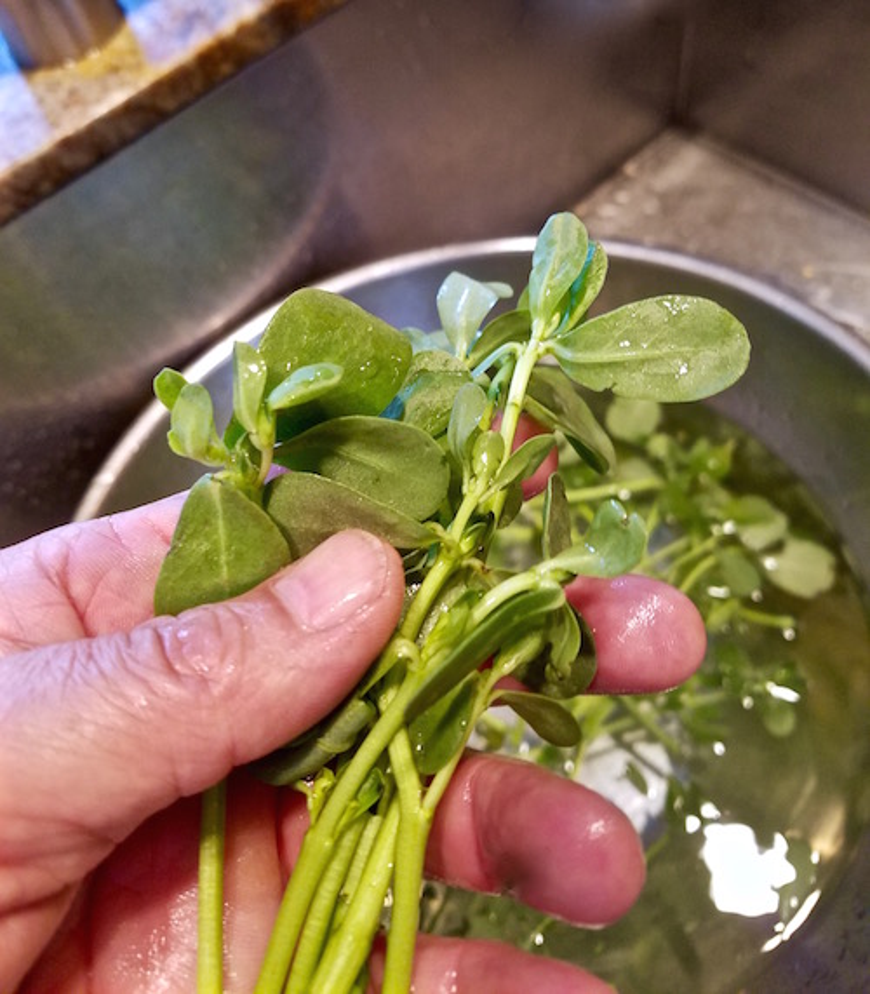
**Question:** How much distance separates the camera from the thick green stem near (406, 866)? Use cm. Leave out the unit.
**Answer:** 24.2

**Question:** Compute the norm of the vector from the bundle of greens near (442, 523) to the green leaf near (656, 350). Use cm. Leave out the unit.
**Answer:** 4.6

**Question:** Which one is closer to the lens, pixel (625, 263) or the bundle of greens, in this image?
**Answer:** bundle of greens

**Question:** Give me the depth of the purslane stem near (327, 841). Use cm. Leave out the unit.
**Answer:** 24.5

